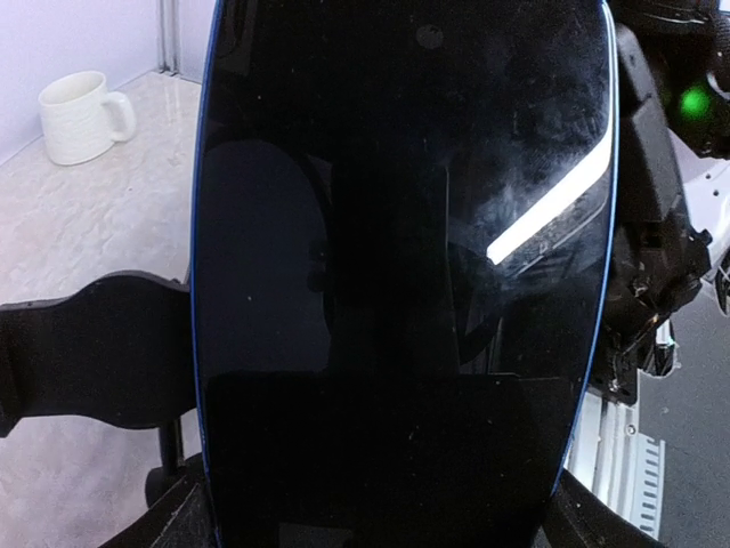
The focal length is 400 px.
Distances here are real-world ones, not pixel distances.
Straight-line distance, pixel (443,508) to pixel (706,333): 56 centimeters.
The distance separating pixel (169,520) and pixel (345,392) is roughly 5 centimeters.
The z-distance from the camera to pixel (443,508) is 7 centimeters.
